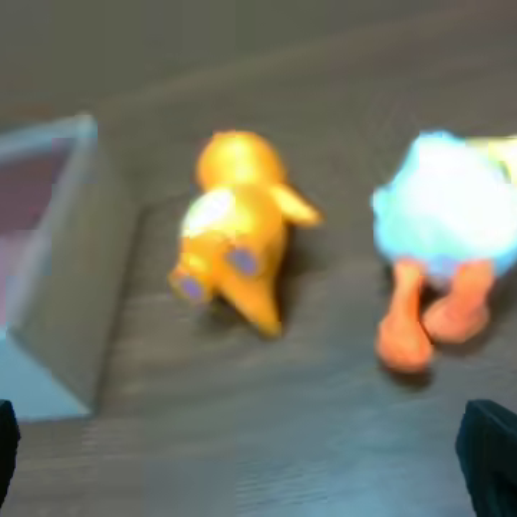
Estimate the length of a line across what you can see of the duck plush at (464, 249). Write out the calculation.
True size ≈ 10.6 cm
Endpoints: (461, 139), (468, 340)
Size in the image = √((468 − 461)² + (340 − 139)²) = 201 px
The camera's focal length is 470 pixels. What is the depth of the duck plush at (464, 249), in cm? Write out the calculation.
Distance = focal length × true size / size in the image = 470 × 10.6 / 201 = 24.8 cm
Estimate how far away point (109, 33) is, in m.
0.56
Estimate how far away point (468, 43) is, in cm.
45.5
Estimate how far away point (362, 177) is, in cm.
36.3
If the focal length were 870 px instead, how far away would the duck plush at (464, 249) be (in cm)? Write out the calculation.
Distance = focal length × true size / size in the image = 870 × 10.6 / 201 = 45.9 cm
